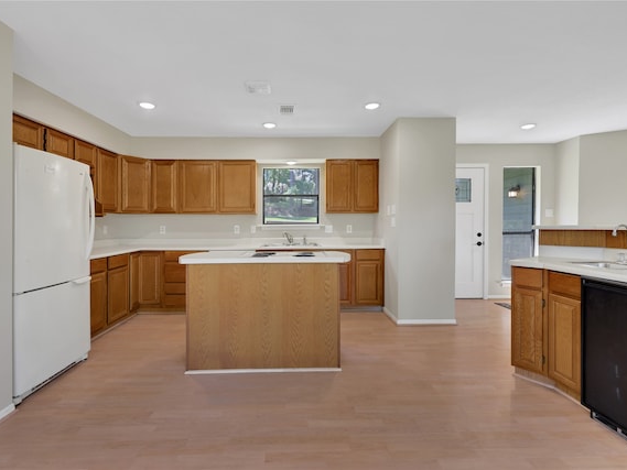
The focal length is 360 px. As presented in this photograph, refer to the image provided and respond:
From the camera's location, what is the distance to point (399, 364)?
3113 mm

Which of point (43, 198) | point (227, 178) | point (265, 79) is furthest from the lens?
point (227, 178)

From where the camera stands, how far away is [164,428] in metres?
2.11

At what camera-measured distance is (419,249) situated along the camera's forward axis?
4.33 metres

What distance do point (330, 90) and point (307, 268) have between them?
171cm

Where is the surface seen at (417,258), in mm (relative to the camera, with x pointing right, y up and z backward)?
(1245, -279, -4327)

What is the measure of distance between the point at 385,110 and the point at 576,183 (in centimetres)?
341

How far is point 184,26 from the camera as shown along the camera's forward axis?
231 cm

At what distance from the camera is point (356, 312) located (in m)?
5.02

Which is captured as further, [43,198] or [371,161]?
[371,161]

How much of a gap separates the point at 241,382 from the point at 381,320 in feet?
7.48

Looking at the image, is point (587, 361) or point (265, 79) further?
point (265, 79)

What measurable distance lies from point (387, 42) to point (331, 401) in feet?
8.28

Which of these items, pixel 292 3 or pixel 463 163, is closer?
pixel 292 3

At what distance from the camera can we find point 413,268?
433 centimetres

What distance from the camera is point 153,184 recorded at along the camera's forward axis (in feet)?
16.9

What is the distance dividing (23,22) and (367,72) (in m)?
2.42

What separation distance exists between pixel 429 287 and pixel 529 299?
158cm

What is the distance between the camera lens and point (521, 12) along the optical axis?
2206mm

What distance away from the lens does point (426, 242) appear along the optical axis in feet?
14.2

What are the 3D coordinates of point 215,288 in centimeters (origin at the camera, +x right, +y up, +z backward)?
(-81, -45, -293)

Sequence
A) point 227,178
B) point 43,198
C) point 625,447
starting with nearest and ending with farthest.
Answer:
point 625,447 → point 43,198 → point 227,178

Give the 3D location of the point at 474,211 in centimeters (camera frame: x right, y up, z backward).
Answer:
(259, 37, -582)
